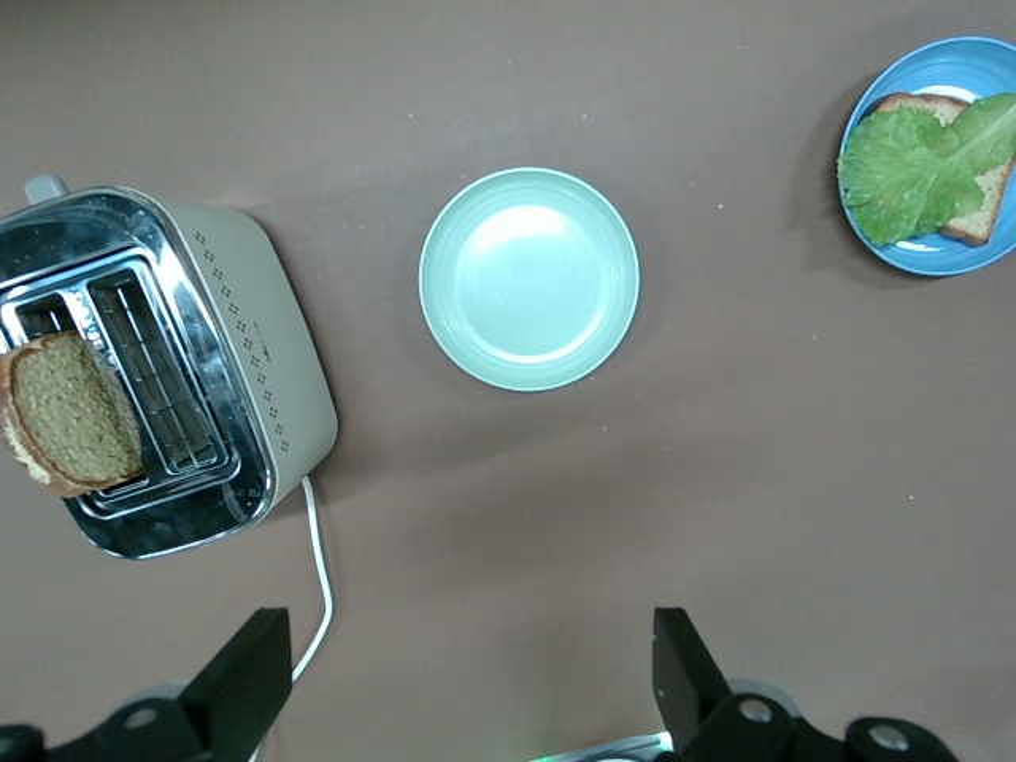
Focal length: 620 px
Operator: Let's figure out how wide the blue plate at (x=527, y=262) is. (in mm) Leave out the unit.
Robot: 199
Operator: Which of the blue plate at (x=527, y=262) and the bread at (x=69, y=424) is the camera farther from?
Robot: blue plate
